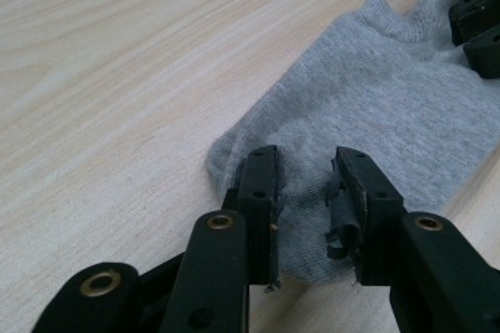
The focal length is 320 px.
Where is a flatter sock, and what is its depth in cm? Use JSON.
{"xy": [381, 94], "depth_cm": 13.4}
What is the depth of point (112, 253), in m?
0.104
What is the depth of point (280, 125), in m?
0.111
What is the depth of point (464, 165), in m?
0.123
